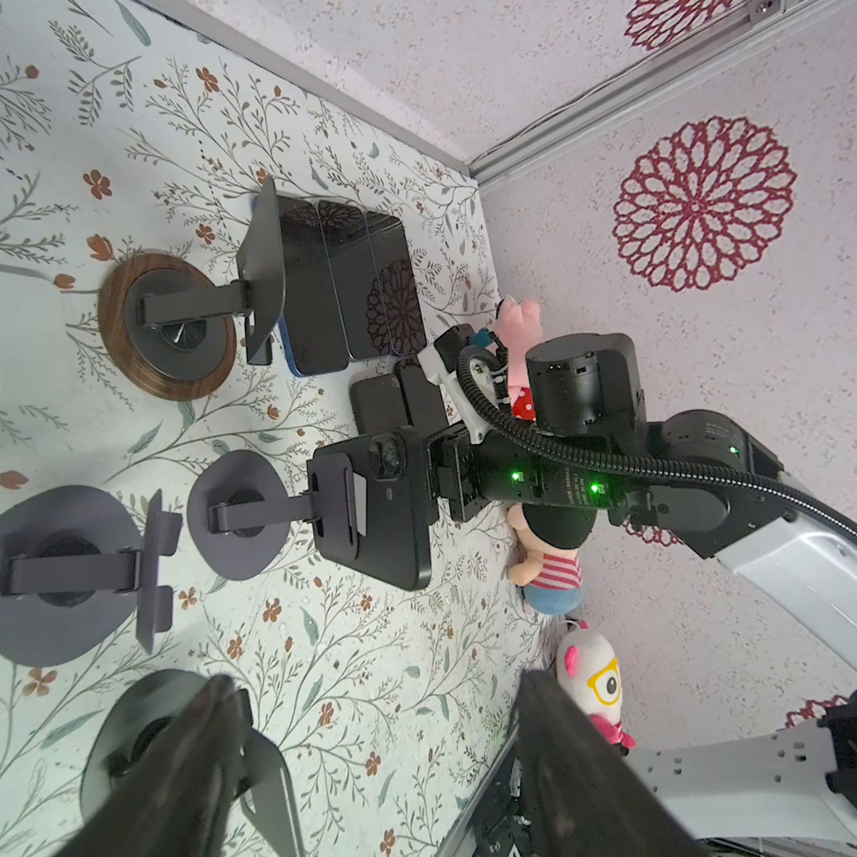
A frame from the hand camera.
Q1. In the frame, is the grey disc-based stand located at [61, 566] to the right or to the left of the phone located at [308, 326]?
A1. left

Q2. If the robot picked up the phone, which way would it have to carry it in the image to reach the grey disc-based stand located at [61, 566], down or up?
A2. down

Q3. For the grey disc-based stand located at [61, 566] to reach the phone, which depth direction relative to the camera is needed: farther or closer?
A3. farther

